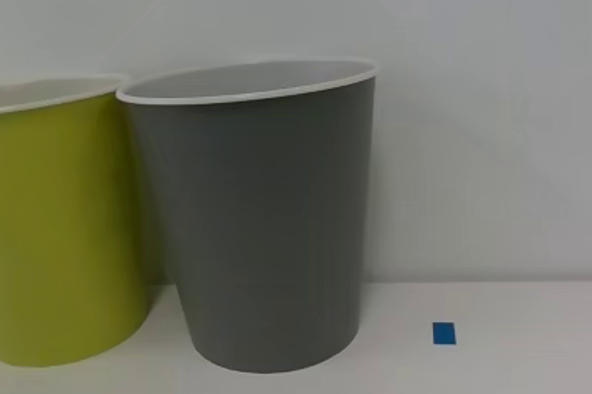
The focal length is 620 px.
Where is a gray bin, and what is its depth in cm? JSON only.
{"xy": [262, 201], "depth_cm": 43.7}
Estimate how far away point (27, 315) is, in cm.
53.0
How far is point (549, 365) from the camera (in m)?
0.49
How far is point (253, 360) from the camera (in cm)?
51.0
